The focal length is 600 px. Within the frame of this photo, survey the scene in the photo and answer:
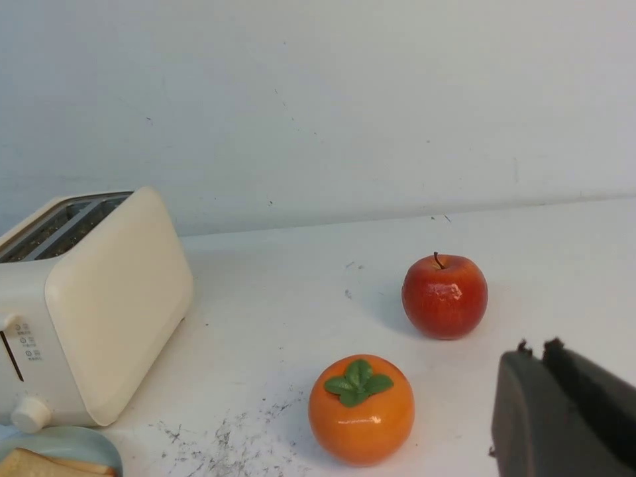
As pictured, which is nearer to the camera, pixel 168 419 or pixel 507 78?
pixel 168 419

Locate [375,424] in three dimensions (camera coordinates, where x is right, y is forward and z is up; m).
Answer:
(0.042, 0.434, -0.135)

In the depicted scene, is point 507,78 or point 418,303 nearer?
point 418,303

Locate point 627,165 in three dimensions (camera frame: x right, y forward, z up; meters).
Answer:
(0.388, 0.771, 0.091)

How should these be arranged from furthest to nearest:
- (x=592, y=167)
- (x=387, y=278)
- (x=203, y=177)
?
(x=203, y=177) > (x=592, y=167) > (x=387, y=278)

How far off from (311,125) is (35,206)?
0.490 m

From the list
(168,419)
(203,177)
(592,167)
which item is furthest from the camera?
(203,177)

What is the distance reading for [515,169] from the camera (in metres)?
0.799

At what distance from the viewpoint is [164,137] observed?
2.874ft

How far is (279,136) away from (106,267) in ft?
1.220

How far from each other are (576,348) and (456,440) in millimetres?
152

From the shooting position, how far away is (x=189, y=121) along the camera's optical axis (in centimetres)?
85.7

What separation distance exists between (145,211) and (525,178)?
0.489 metres

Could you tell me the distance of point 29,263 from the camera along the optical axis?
0.517 meters

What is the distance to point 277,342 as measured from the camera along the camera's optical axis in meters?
0.633

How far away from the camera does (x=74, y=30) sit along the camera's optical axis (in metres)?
0.826

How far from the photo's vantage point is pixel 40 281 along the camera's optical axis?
1.590 ft

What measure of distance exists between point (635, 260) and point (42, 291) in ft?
1.908

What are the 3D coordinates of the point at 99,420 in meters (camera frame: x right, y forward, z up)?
(-0.195, 0.530, -0.162)

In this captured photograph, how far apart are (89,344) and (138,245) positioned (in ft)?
0.403

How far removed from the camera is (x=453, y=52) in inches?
29.38

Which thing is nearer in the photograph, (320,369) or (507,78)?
(320,369)

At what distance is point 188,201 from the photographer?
0.920m
